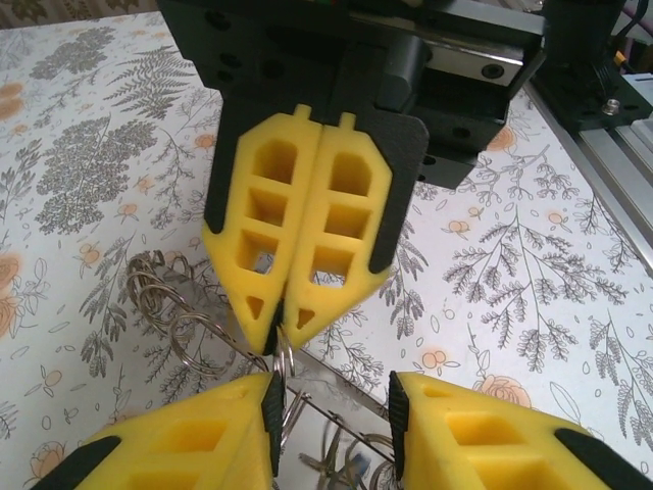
distance camera to the surface at (x=239, y=316)	10.5 cm
the surface at (x=303, y=46) distance from viewpoint	10.3 cm
nearer the camera, the surface at (x=154, y=302) or the surface at (x=517, y=347)	the surface at (x=517, y=347)
farther-by the surface at (x=608, y=25) vs the surface at (x=230, y=368)	9.9 cm
Euclidean the surface at (x=517, y=347)–the surface at (x=303, y=46)	19.6 cm
measured depth of the surface at (x=333, y=312)	10.3 cm
